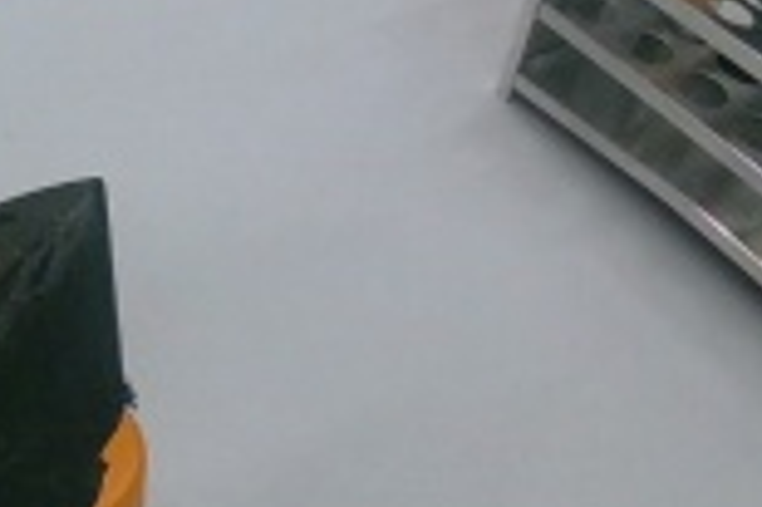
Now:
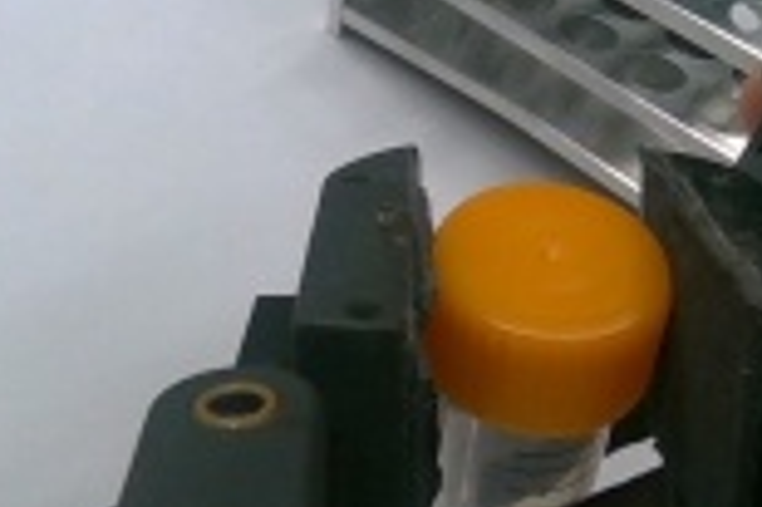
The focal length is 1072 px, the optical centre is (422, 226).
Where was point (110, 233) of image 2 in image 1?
[291, 266]
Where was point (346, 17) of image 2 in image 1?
[518, 83]
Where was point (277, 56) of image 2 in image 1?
[449, 112]
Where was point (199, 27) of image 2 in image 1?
[377, 75]
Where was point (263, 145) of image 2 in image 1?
[433, 198]
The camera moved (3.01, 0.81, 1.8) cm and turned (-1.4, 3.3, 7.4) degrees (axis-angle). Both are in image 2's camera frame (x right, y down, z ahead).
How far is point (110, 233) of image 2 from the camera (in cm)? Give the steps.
Match in image 1: (291, 266)
Lens distortion: small
With the camera's turn undone = (291, 266) rotated by (1.4, -3.3, -7.4) degrees = (233, 261)
Parallax in x = 233 - 110 = 123 px
Pixels from centre = 233 - 422 = -189 px
Depth = (focal length * move right - pixels from centre * move ahead) / parallax = (1072 * 3.01 - (-189) * 1.8) / 123 = (3226.72 - (-340.2)) / 123 = 3566.92 / 123 = 29.0 cm
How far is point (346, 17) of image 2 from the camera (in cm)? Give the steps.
Match in image 1: (518, 83)
Lens distortion: small
With the camera's turn undone = (518, 83) rotated by (1.4, -3.3, -7.4) degrees = (436, 50)
Parallax in x = 436 - 346 = 90 px
Pixels from centre = 436 - 422 = 14 px
Depth = (focal length * move right - pixels from centre * move ahead) / parallax = (1072 * 3.01 - 14 * 1.8) / 90 = (3226.72 - 25.2) / 90 = 3201.52 / 90 = 35.6 cm
